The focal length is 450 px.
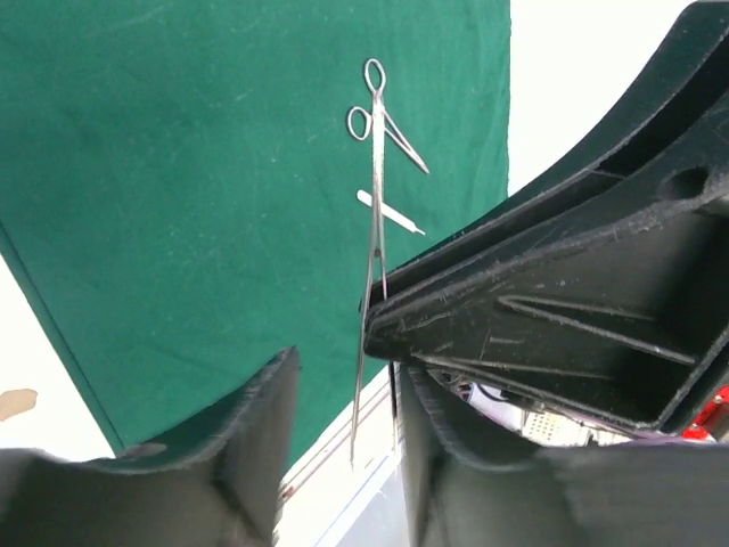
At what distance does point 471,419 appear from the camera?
86 millimetres

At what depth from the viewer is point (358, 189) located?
370mm

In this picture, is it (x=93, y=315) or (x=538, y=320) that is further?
(x=93, y=315)

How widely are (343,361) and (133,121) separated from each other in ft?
0.823

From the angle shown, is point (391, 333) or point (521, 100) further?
point (521, 100)

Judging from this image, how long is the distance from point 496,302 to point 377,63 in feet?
1.019

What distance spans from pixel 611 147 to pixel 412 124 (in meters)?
0.330

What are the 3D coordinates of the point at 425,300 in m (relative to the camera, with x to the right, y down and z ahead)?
(0.013, 0.006, 0.108)

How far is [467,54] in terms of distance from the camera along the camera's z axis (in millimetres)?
488

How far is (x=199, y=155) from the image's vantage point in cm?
24.7

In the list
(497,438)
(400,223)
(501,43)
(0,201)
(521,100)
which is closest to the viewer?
(497,438)

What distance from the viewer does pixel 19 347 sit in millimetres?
192

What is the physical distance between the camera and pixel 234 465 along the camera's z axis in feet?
0.211

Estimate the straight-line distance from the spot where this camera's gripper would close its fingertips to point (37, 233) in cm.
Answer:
14.9

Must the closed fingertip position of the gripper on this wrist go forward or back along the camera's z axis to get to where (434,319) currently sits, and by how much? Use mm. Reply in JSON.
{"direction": "back", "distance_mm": 38}

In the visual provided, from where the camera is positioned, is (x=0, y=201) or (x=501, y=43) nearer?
(x=0, y=201)

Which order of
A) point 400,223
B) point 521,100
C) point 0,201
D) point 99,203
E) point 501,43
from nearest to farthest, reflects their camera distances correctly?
point 0,201 → point 99,203 → point 400,223 → point 501,43 → point 521,100

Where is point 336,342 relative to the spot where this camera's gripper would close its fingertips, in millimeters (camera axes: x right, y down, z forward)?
(-22, 31, 232)

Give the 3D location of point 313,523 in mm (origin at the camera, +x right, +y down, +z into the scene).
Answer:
(-53, 224, 400)

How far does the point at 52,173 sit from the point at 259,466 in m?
0.181

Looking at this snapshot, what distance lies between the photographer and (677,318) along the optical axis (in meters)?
0.110

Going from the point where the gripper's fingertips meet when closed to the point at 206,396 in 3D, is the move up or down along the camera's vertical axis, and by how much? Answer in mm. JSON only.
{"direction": "down", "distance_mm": 50}

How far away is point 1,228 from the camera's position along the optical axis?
18.0 centimetres

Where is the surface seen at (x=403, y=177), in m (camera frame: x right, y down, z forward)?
(0.030, -0.095, 0.424)

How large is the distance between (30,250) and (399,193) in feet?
0.982

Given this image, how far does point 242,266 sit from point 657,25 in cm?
64.6

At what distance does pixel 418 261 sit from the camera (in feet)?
0.402
